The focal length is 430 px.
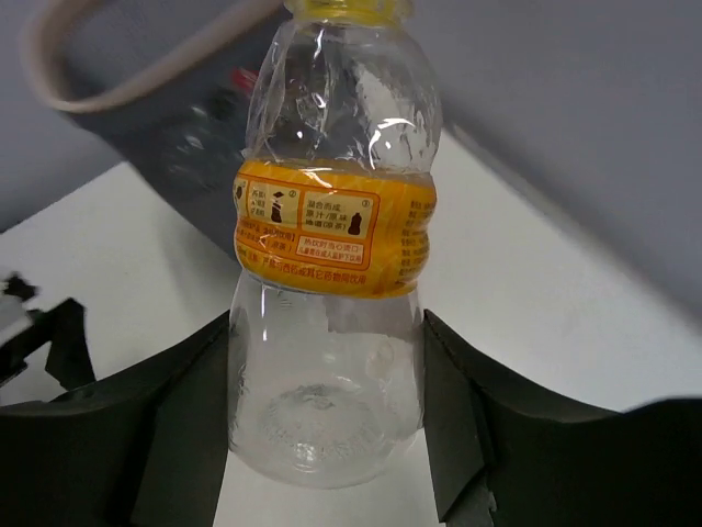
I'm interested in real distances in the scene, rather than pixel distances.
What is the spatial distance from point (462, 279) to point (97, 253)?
549mm

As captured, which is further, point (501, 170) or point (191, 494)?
point (501, 170)

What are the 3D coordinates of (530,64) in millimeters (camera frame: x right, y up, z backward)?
(176, 203, -419)

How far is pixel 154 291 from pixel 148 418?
574 millimetres

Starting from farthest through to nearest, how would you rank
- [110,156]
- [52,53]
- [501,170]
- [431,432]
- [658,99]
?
[110,156] > [501,170] > [52,53] > [658,99] > [431,432]

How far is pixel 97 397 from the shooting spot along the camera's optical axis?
72 millimetres

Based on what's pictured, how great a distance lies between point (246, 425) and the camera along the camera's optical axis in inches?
4.77

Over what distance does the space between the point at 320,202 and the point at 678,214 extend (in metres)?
0.378

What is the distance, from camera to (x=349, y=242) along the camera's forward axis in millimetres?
104

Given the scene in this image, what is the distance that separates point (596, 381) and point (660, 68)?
0.883 feet

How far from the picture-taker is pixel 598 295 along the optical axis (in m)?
0.444

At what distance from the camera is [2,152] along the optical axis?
70.3cm

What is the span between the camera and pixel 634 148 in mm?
360

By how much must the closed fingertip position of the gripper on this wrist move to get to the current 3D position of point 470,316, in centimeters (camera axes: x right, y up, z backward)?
(13.5, -3.4, -31.7)

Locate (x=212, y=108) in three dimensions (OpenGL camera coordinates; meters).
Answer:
(-0.098, 0.114, -0.300)

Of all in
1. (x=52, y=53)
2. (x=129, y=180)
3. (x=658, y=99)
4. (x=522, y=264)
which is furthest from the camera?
(x=129, y=180)

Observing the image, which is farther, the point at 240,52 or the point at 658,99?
the point at 658,99

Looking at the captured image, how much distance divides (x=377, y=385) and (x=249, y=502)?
0.374 m

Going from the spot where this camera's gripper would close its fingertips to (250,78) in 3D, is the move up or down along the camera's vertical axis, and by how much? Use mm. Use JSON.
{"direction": "up", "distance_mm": 151}

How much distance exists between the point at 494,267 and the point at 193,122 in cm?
34.8

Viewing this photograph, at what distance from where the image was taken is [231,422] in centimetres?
11.7

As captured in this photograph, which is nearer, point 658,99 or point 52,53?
point 658,99

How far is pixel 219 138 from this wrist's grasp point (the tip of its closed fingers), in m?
0.228

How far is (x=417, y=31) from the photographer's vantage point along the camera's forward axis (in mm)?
577

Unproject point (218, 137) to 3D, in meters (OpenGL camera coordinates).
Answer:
(-0.100, 0.099, -0.322)

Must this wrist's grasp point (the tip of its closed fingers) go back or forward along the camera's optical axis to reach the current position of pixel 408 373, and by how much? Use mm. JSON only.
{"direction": "back", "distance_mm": 20}

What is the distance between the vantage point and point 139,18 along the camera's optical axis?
433mm
